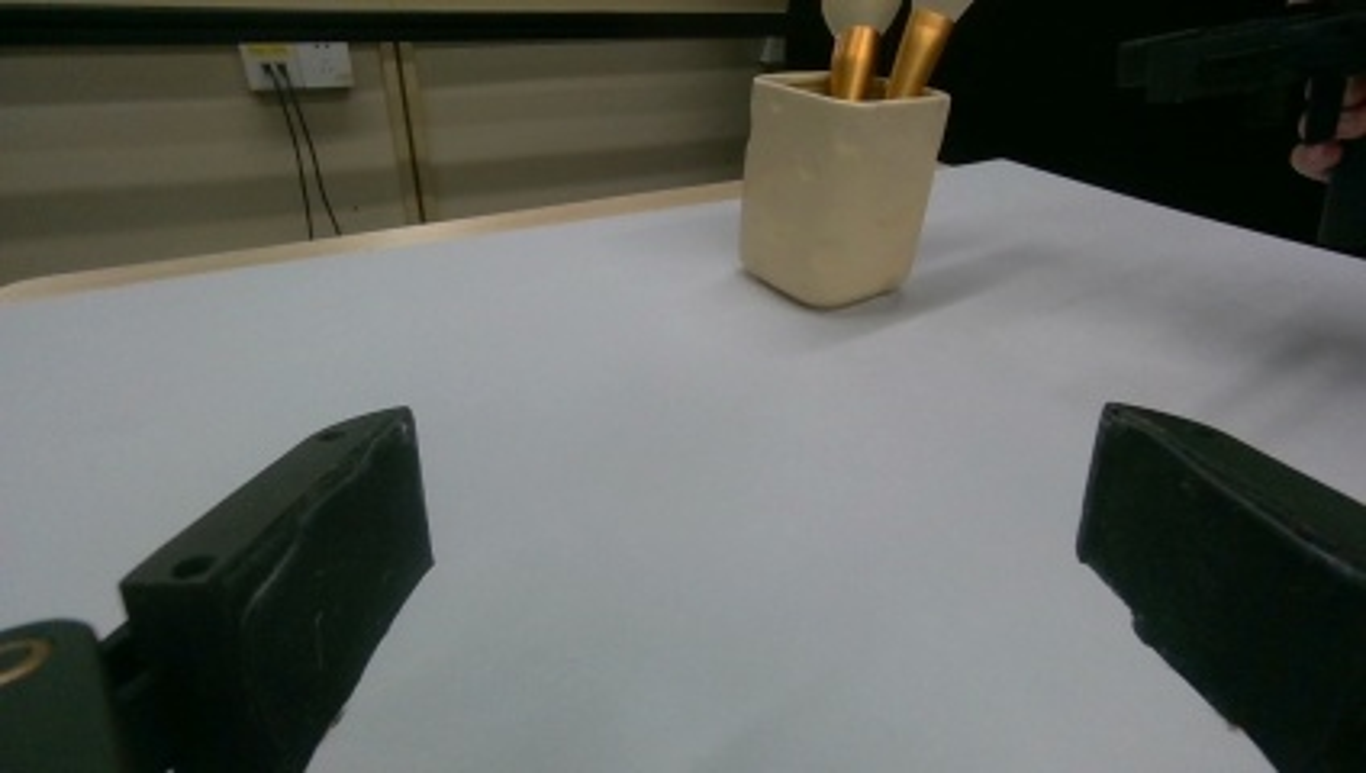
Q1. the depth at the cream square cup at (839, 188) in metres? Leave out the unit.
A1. 0.341

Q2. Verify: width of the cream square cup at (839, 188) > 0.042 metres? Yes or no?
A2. Yes

